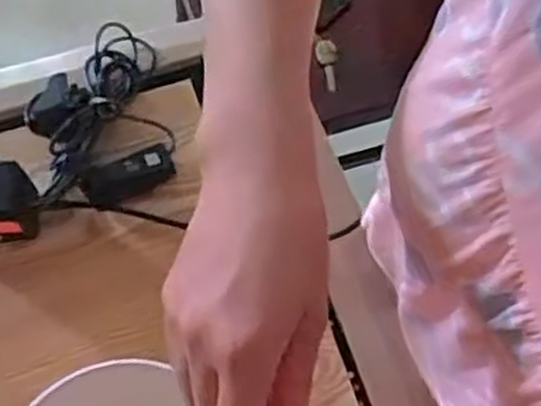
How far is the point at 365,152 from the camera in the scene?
4.319ft

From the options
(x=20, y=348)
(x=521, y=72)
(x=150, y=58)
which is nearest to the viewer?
(x=521, y=72)

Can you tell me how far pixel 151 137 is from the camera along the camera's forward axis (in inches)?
26.73

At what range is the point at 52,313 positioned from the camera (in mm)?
639

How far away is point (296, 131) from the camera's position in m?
0.332

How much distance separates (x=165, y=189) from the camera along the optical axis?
2.213ft

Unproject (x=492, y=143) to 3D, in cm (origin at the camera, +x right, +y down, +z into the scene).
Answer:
(8.2, -2.2, 29.5)

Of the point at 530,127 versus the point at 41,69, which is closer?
the point at 530,127

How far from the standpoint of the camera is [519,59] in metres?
0.279

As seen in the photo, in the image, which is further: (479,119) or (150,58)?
(150,58)

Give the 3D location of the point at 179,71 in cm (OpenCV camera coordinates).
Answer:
(-8.4, -12.2, 72.5)

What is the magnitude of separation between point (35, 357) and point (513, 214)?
0.448 meters

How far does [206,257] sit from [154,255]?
13.47 inches

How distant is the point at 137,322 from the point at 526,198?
0.417m

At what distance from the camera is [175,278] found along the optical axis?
13.40 inches

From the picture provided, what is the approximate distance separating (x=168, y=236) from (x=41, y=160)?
0.128 m

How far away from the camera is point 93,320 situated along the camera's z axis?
2.103 ft

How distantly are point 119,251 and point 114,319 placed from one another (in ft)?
0.187

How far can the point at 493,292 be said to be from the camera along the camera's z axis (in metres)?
0.319

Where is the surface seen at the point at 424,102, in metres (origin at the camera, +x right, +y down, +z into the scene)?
(0.062, -0.041, 0.323)

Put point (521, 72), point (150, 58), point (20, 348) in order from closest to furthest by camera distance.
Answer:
point (521, 72) < point (20, 348) < point (150, 58)

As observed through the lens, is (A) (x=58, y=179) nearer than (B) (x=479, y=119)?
No

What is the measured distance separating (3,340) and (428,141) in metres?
0.441
